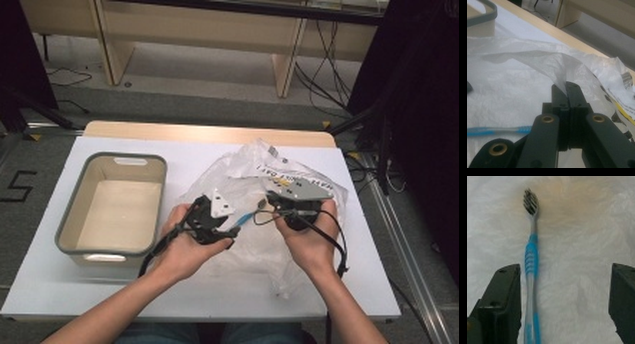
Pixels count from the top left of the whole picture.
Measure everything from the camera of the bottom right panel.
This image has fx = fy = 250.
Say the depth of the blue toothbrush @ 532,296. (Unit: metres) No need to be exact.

0.21

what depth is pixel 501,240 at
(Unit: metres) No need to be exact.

0.25

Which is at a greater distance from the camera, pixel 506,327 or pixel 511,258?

pixel 511,258

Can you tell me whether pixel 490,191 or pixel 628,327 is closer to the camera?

pixel 628,327

